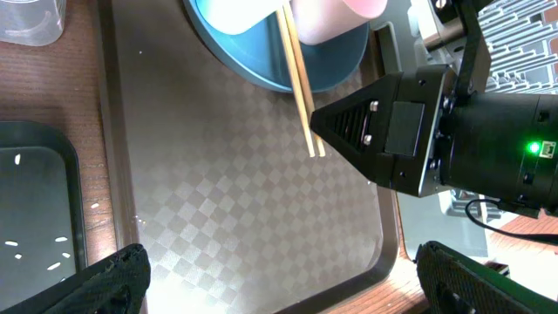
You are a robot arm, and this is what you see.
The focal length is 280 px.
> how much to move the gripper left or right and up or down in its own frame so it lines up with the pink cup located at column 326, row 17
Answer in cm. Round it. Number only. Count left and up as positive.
(-4, 7)
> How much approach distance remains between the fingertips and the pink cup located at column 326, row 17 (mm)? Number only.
216
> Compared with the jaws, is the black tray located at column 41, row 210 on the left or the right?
left
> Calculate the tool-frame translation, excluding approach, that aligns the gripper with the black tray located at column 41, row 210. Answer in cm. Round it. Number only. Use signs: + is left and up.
(16, -4)
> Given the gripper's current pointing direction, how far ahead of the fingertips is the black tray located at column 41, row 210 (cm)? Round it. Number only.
8
